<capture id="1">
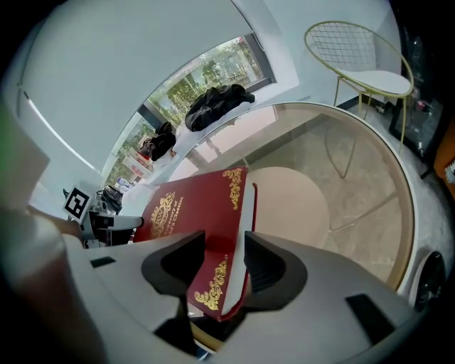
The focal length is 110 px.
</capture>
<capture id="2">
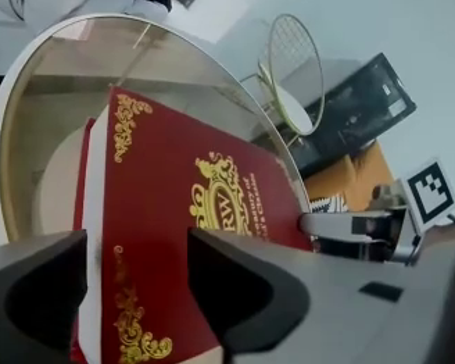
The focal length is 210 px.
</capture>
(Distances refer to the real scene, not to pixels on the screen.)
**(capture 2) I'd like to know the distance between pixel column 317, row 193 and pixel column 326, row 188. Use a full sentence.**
Pixel column 317, row 193 and pixel column 326, row 188 sit about 68 mm from each other.

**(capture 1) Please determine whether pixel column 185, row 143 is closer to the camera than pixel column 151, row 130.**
yes

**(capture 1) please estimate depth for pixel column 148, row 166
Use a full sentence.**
From the lens, pixel column 148, row 166 is about 804 mm away.

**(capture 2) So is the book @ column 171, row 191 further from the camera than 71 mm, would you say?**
yes

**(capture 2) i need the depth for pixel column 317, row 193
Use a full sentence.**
Pixel column 317, row 193 appears at a camera distance of 1385 mm.

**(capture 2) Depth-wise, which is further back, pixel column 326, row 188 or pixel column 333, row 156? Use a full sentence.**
From the camera's viewpoint, the farther of pixel column 326, row 188 and pixel column 333, row 156 is pixel column 333, row 156.

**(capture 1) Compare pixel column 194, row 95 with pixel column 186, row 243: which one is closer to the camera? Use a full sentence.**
Between pixel column 194, row 95 and pixel column 186, row 243, the one more in the foreground is pixel column 186, row 243.

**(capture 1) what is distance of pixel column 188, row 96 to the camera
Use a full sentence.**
Judging by eye, pixel column 188, row 96 is 757 mm from the camera.

